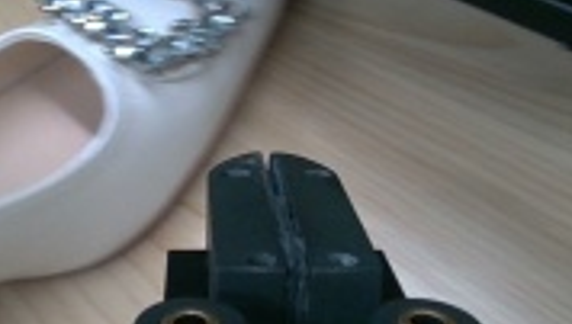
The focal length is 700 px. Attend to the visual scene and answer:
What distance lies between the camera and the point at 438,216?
0.184 m

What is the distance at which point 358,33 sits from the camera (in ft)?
0.724

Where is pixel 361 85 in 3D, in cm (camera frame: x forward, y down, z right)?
(21.0, -2.3, 2.2)

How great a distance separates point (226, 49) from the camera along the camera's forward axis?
186 mm

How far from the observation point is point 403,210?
0.611 ft

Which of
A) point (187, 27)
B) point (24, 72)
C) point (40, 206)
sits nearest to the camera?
point (40, 206)

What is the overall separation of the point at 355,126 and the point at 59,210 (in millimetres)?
87

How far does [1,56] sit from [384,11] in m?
0.117

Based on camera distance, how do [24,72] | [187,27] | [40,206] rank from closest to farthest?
1. [40,206]
2. [187,27]
3. [24,72]

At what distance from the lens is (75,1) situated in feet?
0.621

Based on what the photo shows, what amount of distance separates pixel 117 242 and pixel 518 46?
4.97 inches

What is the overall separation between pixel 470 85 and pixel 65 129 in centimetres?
12.0

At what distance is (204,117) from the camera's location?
18.6 cm

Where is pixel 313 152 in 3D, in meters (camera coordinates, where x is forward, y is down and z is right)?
(0.201, -0.003, 0.007)

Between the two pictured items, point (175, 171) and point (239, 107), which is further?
point (239, 107)

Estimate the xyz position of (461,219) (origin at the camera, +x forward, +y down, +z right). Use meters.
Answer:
(0.182, 0.015, 0.044)

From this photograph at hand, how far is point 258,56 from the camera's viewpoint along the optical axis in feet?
0.674

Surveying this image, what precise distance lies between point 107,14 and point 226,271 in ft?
0.412

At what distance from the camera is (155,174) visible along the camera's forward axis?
17.8 cm

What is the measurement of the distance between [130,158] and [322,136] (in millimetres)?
59

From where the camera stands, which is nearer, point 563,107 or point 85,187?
point 85,187

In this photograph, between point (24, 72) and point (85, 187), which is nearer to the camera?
point (85, 187)

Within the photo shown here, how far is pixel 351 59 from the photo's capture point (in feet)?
0.709
